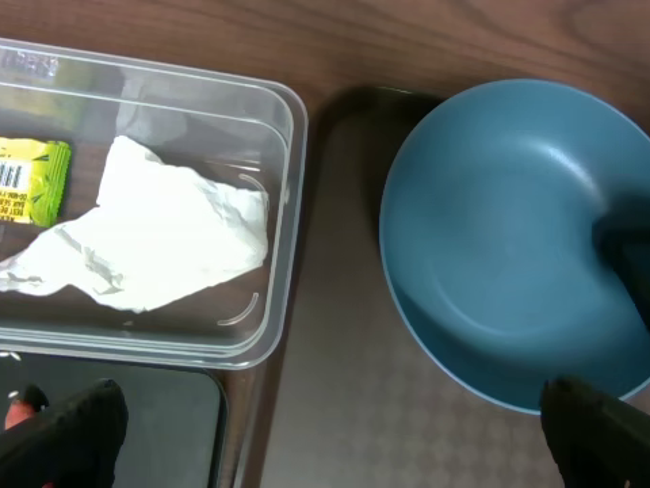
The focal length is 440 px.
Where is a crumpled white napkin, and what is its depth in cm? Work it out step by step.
Position in the image: (156, 232)
Opposite edges: (109, 306), (131, 139)
Size in the image = √((131 - 109)² + (306 - 139)²) = 168 px
Real size ≈ 10.2 cm
Distance = focal length · real size / size in the image = 440 · 10.2 / 168 = 26.7 cm
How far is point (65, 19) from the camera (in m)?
0.303
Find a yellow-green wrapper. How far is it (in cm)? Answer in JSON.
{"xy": [2, 183], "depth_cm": 25.5}
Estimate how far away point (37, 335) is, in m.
0.254
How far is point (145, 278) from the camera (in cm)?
26.0
